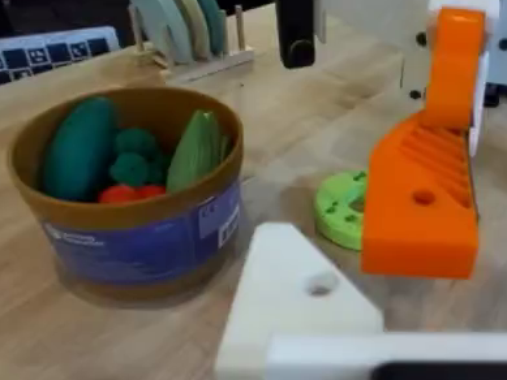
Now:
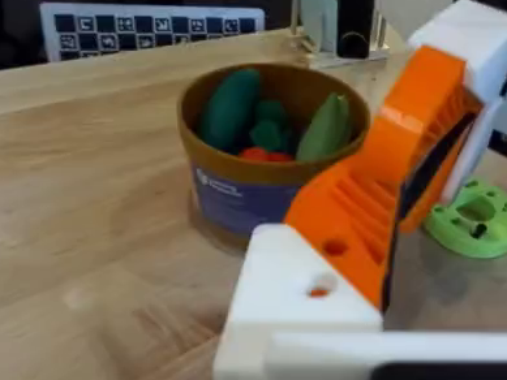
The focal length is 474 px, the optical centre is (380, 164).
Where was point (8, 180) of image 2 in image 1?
out of view
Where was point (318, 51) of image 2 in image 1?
[173, 65]
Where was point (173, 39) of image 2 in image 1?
[12, 76]
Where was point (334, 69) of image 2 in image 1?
[195, 82]
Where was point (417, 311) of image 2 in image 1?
hidden
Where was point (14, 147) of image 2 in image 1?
out of view
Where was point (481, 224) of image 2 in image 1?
hidden
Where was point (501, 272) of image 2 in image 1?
hidden
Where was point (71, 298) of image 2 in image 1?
out of view
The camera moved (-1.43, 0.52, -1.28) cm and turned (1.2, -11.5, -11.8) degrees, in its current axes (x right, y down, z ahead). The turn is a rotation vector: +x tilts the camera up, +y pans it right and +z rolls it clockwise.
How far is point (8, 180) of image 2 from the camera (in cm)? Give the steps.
Match in image 1: out of view, so can't triangulate
Estimated depth ~ 37.1 cm
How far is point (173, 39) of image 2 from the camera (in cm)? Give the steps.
Match in image 1: (12, 76)
Lens distortion: small
With the camera's turn undone = (12, 76) rotated by (-1.2, 11.5, 11.8) degrees = (167, 40)
Parallax in x = 167 - 173 = -6 px, too small to triangulate
Estimated depth ~ 144.2 cm
